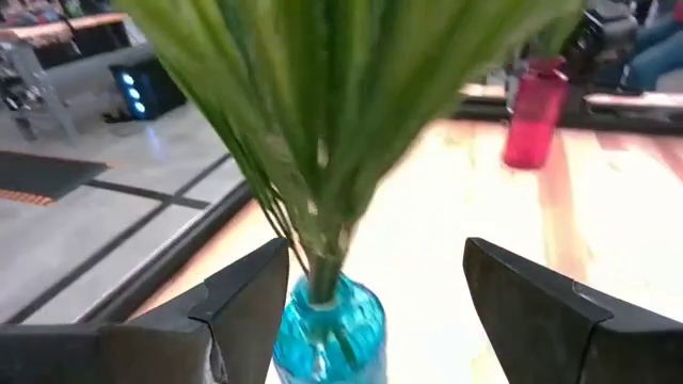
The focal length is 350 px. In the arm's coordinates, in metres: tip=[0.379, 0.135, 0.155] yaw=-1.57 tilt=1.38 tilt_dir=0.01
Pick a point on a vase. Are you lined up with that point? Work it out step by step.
Vase: pixel (332, 324)
Spot straight below the gripper: (376, 255)
Offset right in the image ≈ -0.019 m
Offset up in the image ≈ 0.014 m, ignoring height (the point only appears below the landing spot because of the viewpoint)
Image right, in the arm's axes = (cos(yaw), sin(yaw)) = (cos(-1.57), sin(-1.57)) = (0.001, -1.000)
Image up, in the arm's axes = (-sin(yaw), cos(yaw)) = (1.000, 0.001)
Move = offset right × image right + offset up × image up = -0.019 × (0.001, -1.000) + 0.014 × (1.000, 0.001) = (0.014, 0.019) m
New position = tip + move = (0.379, 0.135) + (0.014, 0.019) = (0.393, 0.154) m
Length of the move = √(0.014² + 0.019²) = 0.024 m
Lined up (within 0.02 m)? 0.024 ≥ 0.02, so no
